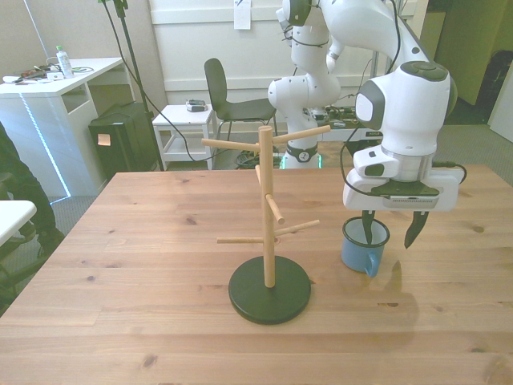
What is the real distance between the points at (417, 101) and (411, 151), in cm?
7.9
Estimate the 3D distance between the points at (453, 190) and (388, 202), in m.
0.109
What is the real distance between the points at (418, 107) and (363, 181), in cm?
15.1
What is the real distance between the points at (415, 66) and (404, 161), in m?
0.145
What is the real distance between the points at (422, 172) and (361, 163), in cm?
9.7
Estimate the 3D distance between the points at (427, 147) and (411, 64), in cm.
13.1
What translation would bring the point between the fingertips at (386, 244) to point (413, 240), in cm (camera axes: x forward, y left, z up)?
-2.6, -4.2, 1.2
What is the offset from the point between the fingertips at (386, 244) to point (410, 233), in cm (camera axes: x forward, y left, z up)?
-3.3, -3.4, 2.6
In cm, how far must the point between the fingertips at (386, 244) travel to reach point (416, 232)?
6.4
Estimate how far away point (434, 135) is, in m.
0.497
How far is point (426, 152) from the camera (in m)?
0.505
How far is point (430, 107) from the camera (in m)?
0.467
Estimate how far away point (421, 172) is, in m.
0.522
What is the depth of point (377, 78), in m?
0.560
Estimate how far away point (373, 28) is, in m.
0.634
